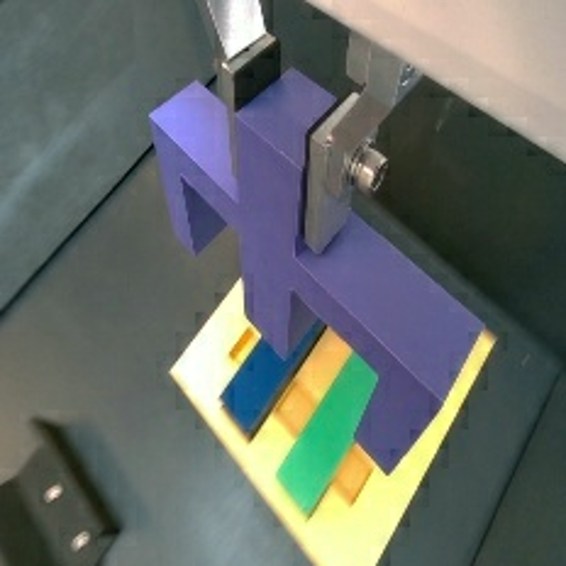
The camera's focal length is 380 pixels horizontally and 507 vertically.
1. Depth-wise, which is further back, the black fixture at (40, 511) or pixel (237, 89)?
the black fixture at (40, 511)
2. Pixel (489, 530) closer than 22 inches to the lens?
yes
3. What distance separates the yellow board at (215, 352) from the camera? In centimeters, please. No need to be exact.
39 centimeters
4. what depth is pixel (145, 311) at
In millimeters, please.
464 millimeters
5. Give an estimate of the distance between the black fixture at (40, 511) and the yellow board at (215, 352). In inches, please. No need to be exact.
9 inches
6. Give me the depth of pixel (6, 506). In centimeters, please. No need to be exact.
38 centimeters
